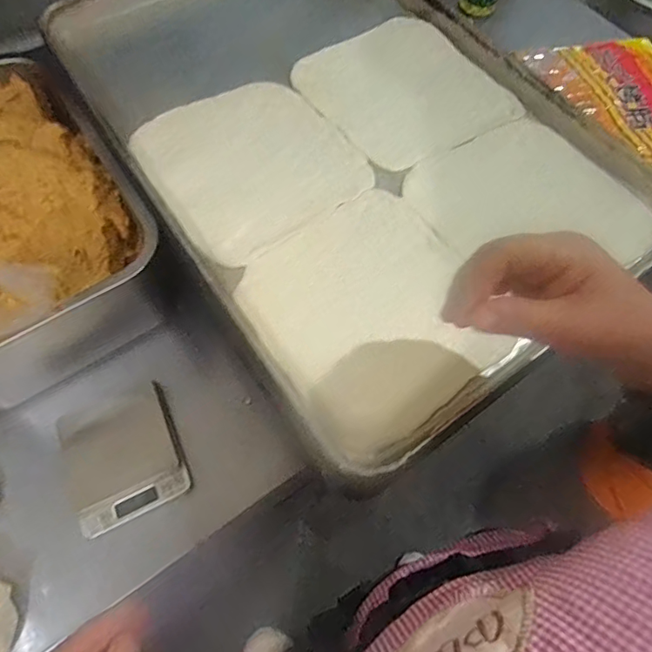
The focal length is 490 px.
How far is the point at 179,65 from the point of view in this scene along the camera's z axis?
535mm

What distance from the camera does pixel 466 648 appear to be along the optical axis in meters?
0.232

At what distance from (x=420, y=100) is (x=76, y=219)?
0.375 meters

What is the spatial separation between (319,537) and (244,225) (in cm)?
103.4

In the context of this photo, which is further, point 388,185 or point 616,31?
point 616,31

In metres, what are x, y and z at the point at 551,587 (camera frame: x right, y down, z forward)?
(0.107, 0.122, 0.237)

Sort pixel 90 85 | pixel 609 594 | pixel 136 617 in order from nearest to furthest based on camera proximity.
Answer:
pixel 609 594
pixel 136 617
pixel 90 85

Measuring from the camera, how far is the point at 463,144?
1.576 feet

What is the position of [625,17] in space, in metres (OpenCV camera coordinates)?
(0.876, -0.900, 1.340)

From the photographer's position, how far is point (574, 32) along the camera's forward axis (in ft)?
2.800

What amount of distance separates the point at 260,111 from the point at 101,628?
0.444 m

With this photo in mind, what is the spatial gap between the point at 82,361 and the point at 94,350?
0.018 m

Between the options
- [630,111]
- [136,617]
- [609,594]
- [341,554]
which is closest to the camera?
[609,594]

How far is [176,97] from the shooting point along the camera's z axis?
0.512 m

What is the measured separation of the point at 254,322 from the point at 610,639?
11.60 inches

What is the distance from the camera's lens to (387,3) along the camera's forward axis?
1.882 feet

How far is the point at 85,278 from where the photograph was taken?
0.482 m

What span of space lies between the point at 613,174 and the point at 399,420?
340 mm

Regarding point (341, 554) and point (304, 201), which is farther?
point (341, 554)

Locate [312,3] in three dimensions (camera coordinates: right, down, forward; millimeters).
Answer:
(-17, -403, 591)

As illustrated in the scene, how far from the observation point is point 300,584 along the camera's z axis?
1.232 m

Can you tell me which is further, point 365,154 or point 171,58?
point 171,58

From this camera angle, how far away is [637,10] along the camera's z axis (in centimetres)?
128.4
